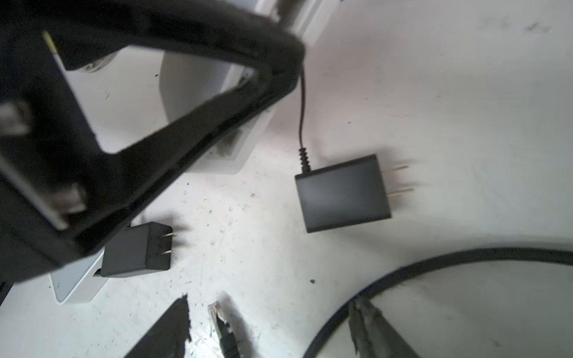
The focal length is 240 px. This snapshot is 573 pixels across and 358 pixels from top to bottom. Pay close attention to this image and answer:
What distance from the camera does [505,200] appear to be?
13.9 cm

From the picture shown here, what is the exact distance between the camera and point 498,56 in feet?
0.54

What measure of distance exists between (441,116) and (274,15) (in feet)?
0.48

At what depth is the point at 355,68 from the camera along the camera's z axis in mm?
199

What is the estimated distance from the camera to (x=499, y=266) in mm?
131

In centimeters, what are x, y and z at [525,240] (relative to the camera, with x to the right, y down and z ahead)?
(12.3, 2.9, 13.1)

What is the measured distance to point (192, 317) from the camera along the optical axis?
0.17 metres

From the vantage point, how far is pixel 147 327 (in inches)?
7.24

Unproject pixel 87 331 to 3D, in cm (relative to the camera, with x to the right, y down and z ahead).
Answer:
(-17.6, 12.6, 20.1)

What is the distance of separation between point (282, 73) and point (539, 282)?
0.510 ft

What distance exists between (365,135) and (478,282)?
0.10 metres

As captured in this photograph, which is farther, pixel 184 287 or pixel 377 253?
pixel 184 287

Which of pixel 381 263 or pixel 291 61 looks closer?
pixel 291 61

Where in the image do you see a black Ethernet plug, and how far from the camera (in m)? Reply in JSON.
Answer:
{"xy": [224, 327], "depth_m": 0.154}

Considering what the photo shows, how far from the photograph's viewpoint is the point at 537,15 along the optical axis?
0.17 meters

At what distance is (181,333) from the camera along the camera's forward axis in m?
0.08

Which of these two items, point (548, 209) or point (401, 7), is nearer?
point (548, 209)
